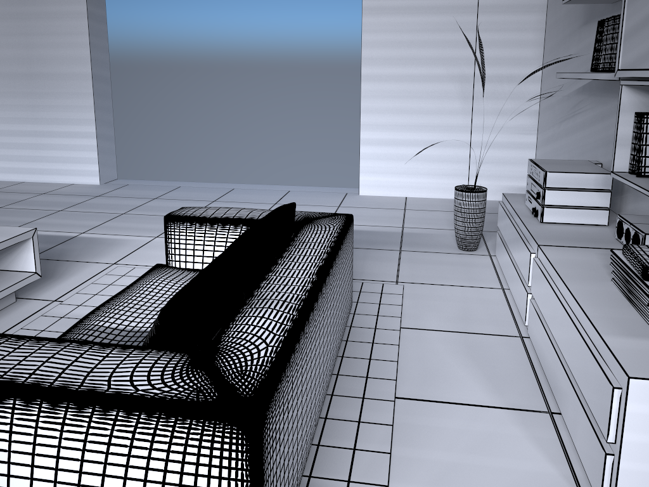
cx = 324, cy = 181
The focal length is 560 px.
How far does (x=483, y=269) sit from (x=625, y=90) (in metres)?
1.54

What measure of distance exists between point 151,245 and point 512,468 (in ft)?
9.58

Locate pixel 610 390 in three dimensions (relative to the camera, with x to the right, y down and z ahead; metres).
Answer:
(0.76, 0.56, 1.49)

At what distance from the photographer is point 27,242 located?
2985 millimetres

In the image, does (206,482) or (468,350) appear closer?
(206,482)

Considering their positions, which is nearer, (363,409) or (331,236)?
(363,409)

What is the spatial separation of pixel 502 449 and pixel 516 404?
0.95ft

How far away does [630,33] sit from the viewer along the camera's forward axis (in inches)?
86.4

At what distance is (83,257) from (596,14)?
12.2 feet

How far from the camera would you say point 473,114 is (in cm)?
530

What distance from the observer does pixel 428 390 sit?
217 centimetres

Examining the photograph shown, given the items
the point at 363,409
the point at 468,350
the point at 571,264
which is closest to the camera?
the point at 363,409

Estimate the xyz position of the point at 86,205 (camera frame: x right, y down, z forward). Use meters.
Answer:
(-2.19, 0.22, 5.15)

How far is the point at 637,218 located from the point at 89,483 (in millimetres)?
2391

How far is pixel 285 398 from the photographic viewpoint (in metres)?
1.33

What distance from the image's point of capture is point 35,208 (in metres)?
5.02

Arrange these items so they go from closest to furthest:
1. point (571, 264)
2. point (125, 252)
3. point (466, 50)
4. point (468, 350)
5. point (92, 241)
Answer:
1. point (571, 264)
2. point (468, 350)
3. point (125, 252)
4. point (92, 241)
5. point (466, 50)

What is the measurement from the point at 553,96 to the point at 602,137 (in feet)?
4.47

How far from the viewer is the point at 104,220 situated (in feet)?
15.2

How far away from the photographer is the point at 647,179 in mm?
2239

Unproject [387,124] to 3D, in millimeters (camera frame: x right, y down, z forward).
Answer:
(616, -554, 5457)

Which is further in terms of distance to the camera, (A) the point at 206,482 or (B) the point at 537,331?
(B) the point at 537,331

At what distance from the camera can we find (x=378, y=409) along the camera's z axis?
80.5 inches
